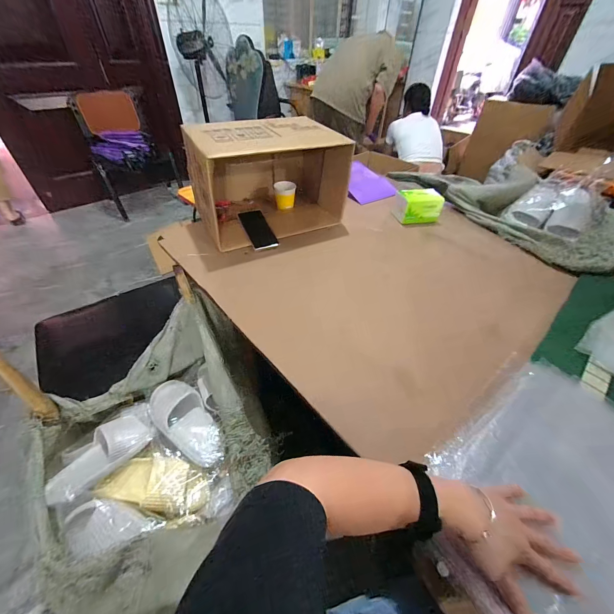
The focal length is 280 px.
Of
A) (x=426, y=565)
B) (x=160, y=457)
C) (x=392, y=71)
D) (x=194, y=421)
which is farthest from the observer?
(x=392, y=71)

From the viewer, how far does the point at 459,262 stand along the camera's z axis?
34.45 inches

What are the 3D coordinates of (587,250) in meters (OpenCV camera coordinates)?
(0.833, -0.167, 0.839)

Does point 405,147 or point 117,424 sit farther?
point 405,147

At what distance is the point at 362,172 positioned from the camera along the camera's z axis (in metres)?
1.208

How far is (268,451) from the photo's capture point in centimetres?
61.5

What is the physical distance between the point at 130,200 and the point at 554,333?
2802 millimetres

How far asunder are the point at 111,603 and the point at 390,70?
9.621 feet

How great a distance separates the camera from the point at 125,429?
688 millimetres

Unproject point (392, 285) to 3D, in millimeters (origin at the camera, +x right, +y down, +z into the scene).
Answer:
(236, -60, 776)

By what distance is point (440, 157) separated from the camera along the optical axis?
7.326 feet

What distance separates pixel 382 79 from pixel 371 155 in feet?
1.589

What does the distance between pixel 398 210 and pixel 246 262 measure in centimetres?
64.6

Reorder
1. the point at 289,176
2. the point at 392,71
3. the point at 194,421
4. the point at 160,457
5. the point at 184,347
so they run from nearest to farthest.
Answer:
the point at 160,457, the point at 194,421, the point at 184,347, the point at 289,176, the point at 392,71

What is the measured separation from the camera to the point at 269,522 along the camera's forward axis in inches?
8.83

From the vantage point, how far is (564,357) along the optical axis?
57.8cm

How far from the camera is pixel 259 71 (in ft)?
7.427

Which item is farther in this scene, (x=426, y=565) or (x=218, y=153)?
(x=218, y=153)

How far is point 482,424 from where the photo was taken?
1.497ft

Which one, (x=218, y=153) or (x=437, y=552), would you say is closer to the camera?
(x=437, y=552)

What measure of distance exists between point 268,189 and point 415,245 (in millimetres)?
555

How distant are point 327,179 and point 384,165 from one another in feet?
4.668

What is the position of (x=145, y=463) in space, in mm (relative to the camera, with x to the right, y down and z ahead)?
(-384, 371, 670)
